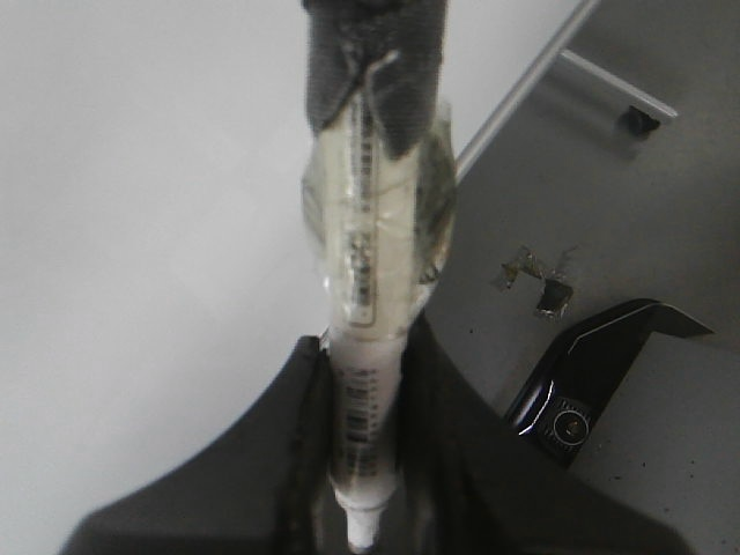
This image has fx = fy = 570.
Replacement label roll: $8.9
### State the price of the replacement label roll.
The replacement label roll costs $8.9.

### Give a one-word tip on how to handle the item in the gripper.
Gently

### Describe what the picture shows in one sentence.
A blurry white tube-like item with a barcode label is held in a dark gripper, above a grey surface with a shiny black object and a pale area to the left.

### Tell me the distance from the viewpoint to the point at [672, 231].
109.0 centimetres

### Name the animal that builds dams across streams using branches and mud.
The beaver

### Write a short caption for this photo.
Gripper holding a white labelled tube

### Let me know the depth of the point at [591, 377].
90.1 centimetres

